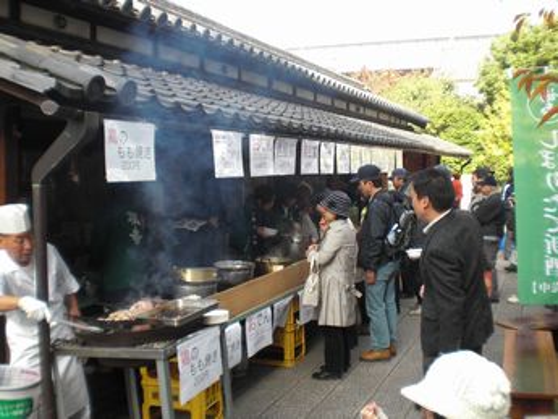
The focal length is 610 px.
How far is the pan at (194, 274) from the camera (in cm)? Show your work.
Edge pixels: (177, 275), (217, 274)
Real size ≈ 31.5 cm
Size in the image = √((217 - 177)² + (275 - 274)²) = 40 px
Depth = focal length · real size / size in the image = 610 · 31.5 / 40 = 480.4 cm
